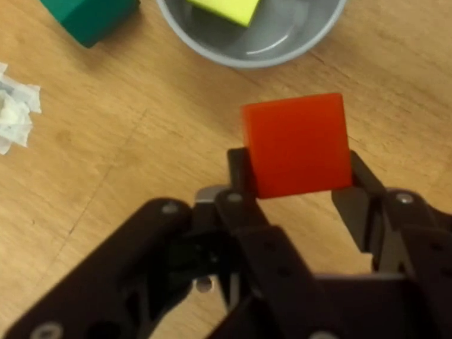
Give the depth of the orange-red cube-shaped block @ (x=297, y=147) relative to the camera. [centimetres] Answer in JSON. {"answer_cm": 14.3}
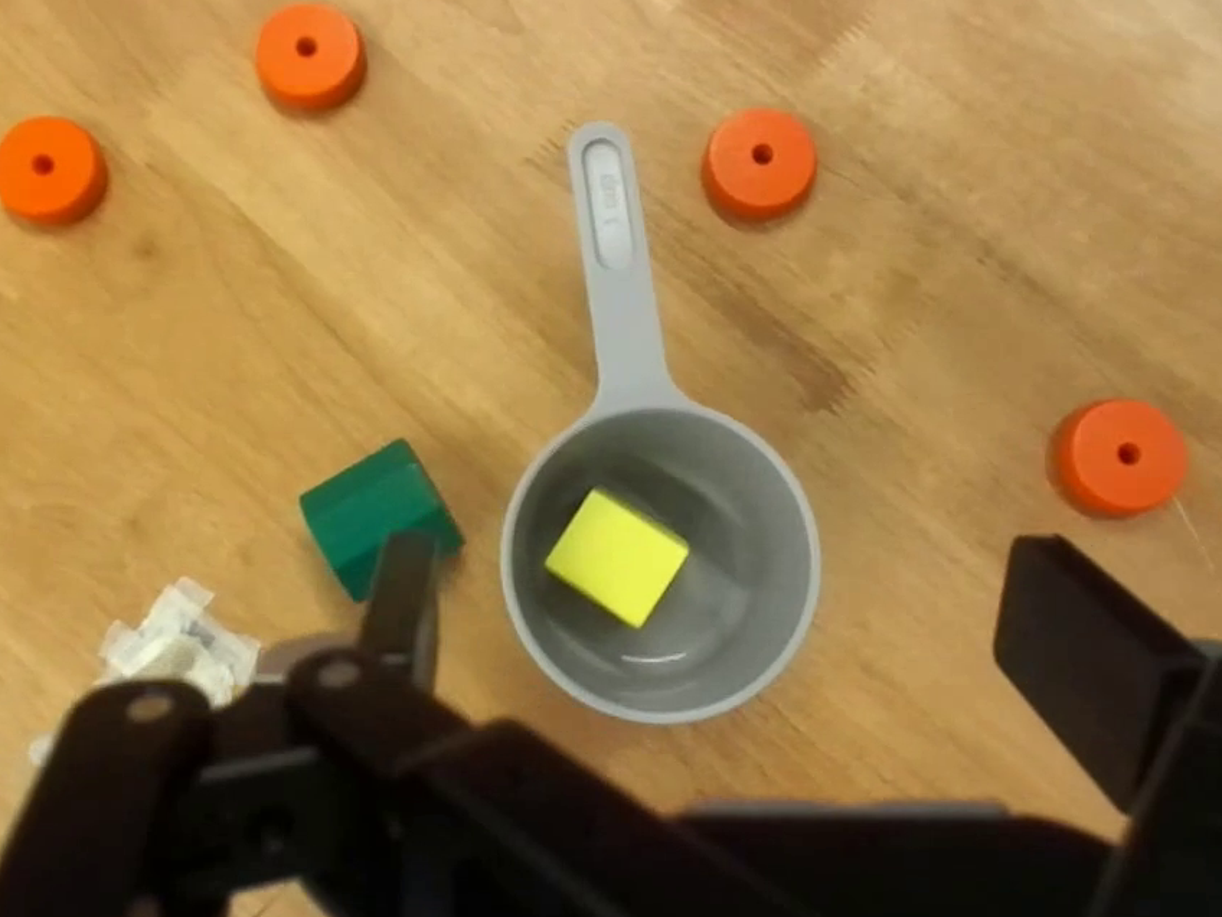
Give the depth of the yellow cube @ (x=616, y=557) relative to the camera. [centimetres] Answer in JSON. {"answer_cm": 30.8}
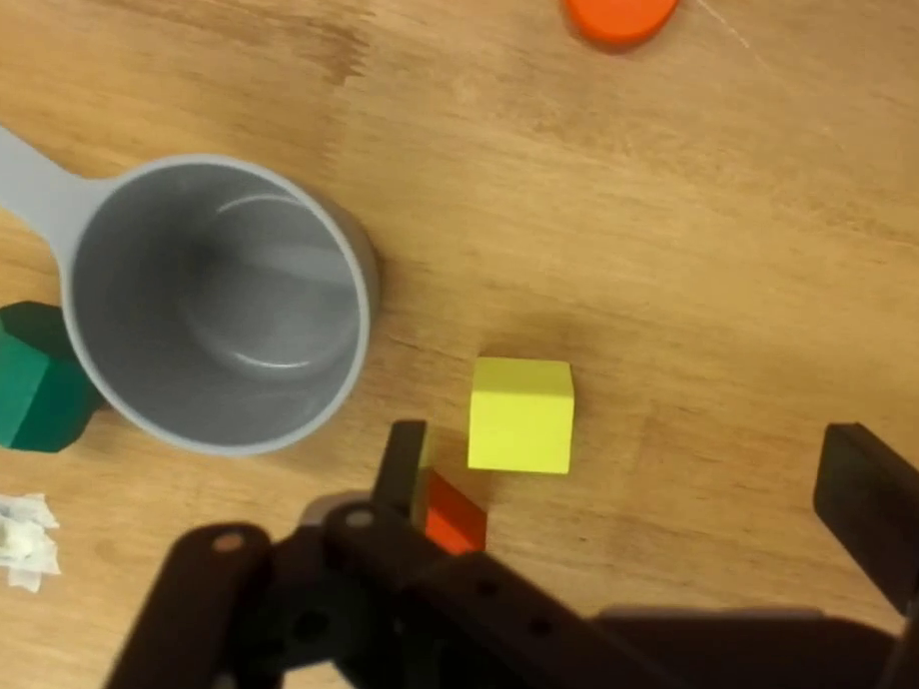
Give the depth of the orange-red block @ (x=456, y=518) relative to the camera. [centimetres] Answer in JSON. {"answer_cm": 25.8}
